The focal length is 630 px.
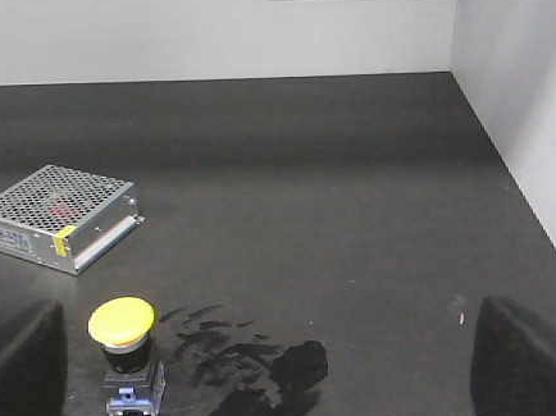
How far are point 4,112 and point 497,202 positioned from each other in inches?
25.86

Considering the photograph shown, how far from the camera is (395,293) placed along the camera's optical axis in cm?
50.4

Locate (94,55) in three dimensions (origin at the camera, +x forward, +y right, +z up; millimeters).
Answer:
(935, -273, 227)

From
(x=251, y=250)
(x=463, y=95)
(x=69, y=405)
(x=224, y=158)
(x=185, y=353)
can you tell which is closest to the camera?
(x=69, y=405)

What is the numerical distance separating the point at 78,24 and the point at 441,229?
61.8 cm

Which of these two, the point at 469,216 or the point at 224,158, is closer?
the point at 469,216

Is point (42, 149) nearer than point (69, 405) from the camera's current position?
No

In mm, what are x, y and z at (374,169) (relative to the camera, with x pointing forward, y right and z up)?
(681, 104, 41)

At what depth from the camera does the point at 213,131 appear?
78.8 centimetres

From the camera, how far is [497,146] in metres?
0.702

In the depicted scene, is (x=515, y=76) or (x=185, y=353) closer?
(x=185, y=353)

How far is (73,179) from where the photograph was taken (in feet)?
2.005

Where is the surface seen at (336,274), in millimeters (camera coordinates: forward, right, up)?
(528, 48, -55)

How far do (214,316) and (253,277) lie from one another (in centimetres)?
5.6

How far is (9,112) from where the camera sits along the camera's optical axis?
0.872 metres

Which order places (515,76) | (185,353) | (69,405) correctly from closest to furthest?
(69,405)
(185,353)
(515,76)

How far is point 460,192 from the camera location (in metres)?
0.629

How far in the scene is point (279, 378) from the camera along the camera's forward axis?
1.430 ft

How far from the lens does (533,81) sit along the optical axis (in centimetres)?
58.4

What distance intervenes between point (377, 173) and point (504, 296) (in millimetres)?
218

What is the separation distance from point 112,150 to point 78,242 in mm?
231

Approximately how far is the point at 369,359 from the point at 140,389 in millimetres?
157

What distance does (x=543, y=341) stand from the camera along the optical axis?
10.0 cm
